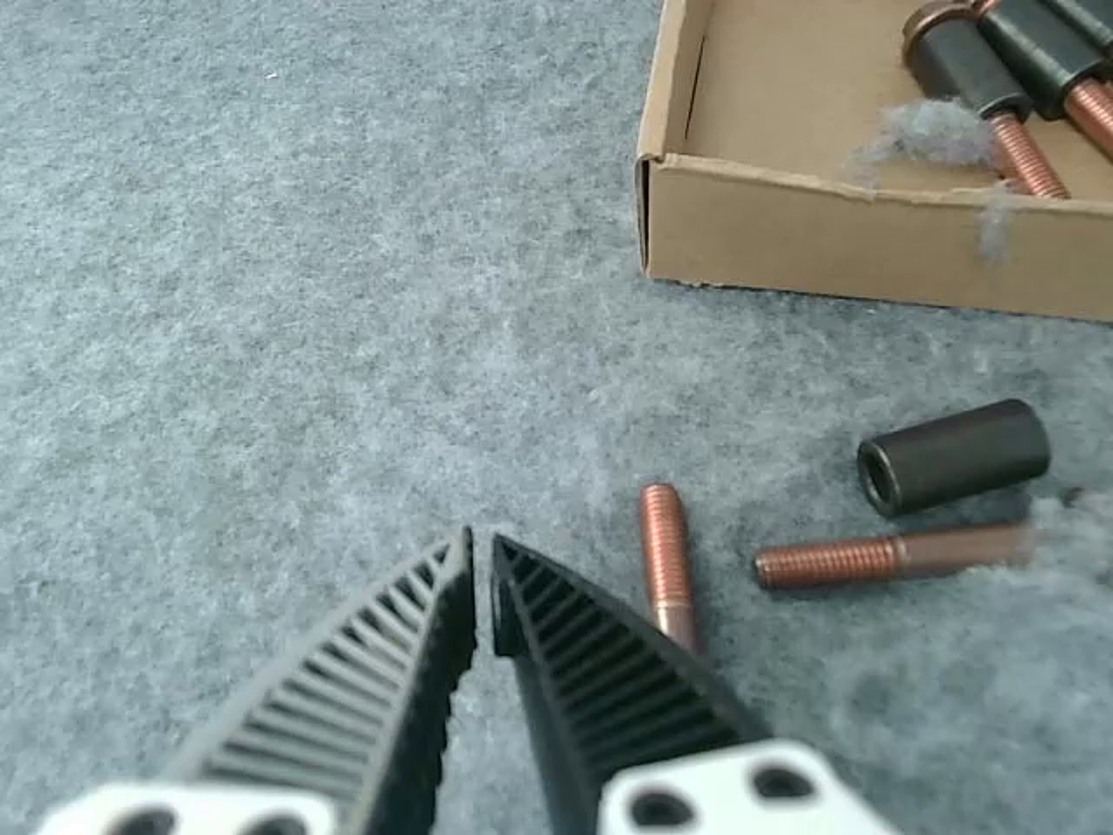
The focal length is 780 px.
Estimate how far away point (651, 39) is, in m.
0.249
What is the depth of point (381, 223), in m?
0.231
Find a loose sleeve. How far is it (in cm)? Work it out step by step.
Location: (955, 454)
Opposite edges: (943, 418), (965, 497)
Span in pixels = √((965 − 943)² + (497 − 418)²) = 82 px
Actual span ≈ 1.6 cm
Distance = focal length × actual span ÷ span in pixels = 780 × 1.6 ÷ 82 = 15.2 cm
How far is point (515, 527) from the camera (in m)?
0.179
